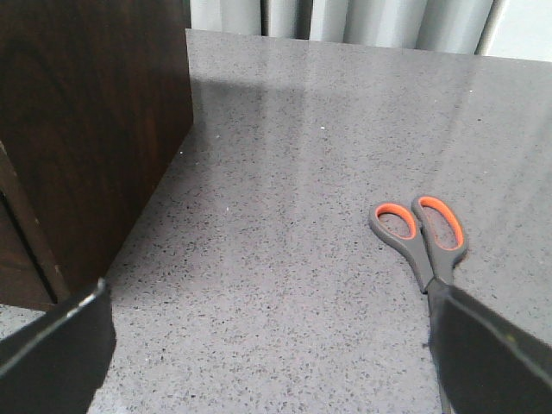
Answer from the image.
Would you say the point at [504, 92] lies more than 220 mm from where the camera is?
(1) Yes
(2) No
(1) Yes
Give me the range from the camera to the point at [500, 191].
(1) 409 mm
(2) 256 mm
(1) 409 mm
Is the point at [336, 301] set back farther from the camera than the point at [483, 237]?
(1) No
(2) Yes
(1) No
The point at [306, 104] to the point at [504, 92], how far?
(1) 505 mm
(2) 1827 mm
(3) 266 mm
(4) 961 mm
(3) 266 mm
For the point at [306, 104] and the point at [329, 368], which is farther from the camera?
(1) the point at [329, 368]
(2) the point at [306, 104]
(2) the point at [306, 104]
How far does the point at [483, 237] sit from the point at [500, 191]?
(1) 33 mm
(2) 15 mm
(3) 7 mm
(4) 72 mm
(4) 72 mm
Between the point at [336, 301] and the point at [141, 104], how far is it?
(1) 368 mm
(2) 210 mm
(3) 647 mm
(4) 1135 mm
(2) 210 mm
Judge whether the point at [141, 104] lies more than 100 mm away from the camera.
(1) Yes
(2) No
(1) Yes
